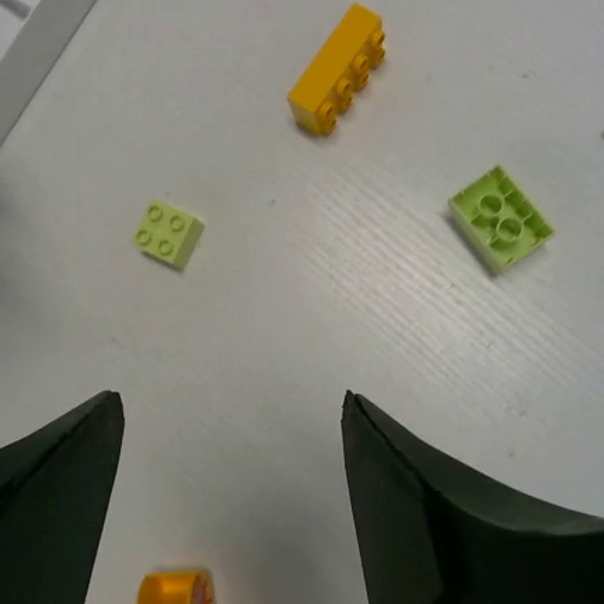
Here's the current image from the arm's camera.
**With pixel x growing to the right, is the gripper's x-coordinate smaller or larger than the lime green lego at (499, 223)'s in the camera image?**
smaller

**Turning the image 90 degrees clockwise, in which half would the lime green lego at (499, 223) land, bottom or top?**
bottom

